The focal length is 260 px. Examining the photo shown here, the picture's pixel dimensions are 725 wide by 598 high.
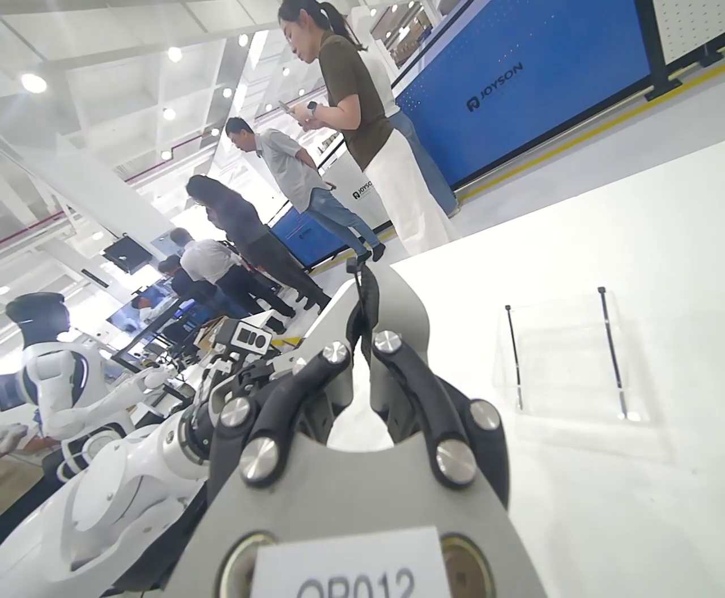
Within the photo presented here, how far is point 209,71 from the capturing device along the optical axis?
3740 millimetres

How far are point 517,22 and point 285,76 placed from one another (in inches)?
176.09

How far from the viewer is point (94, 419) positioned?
951 mm

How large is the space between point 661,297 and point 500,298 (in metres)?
0.152

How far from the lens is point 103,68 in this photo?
269.6 centimetres

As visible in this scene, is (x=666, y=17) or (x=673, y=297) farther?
(x=666, y=17)

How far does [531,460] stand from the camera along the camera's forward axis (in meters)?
0.206

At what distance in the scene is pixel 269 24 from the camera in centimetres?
364.5

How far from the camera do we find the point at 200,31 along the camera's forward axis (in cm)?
303.8

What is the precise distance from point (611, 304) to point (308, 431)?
307mm

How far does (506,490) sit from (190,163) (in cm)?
579.9

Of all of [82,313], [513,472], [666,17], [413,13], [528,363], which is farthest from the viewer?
[413,13]

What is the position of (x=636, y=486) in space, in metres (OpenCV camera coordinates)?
(0.164, 0.132, 0.161)

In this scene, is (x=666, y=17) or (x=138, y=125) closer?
(x=666, y=17)

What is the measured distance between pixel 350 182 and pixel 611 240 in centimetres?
253.8

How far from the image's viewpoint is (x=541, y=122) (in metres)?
1.813

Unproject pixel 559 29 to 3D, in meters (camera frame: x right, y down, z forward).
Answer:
(1.040, -1.469, 1.473)

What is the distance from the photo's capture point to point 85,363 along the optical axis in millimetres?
1052

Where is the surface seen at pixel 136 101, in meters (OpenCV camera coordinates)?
(-3.197, -2.324, 3.274)

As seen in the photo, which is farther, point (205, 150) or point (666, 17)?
point (205, 150)

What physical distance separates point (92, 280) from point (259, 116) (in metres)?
3.625

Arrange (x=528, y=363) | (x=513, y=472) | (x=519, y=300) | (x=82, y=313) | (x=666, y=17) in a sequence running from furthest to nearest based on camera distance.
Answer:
(x=82, y=313)
(x=666, y=17)
(x=519, y=300)
(x=528, y=363)
(x=513, y=472)

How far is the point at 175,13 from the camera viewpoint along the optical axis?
2.853 meters
